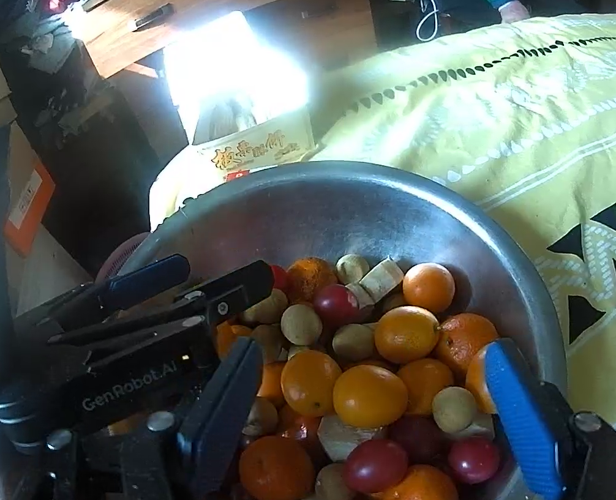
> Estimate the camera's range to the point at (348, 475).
157 mm
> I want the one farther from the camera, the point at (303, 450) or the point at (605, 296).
the point at (605, 296)
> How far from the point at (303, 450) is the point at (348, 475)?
34 mm
